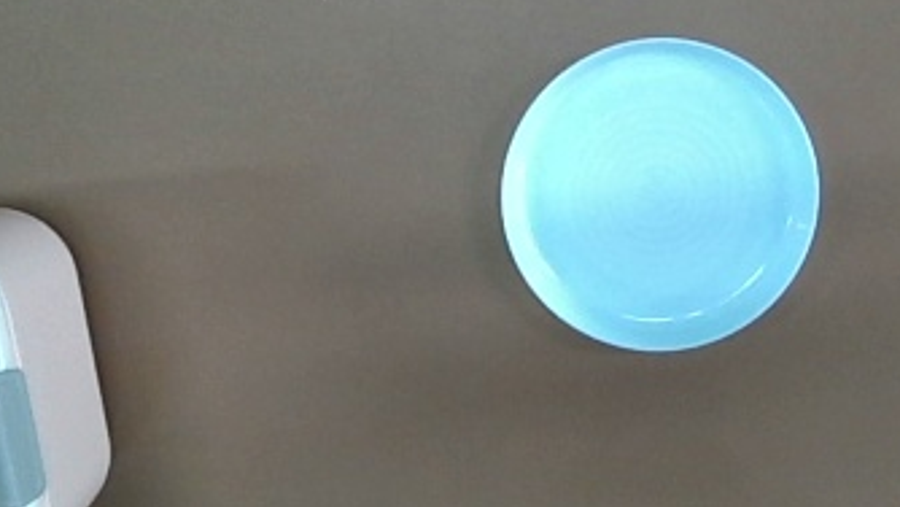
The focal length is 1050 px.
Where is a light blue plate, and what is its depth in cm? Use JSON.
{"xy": [658, 190], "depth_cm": 61.4}
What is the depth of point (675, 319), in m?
0.623
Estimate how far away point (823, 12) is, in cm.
60.3
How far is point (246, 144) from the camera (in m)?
0.615
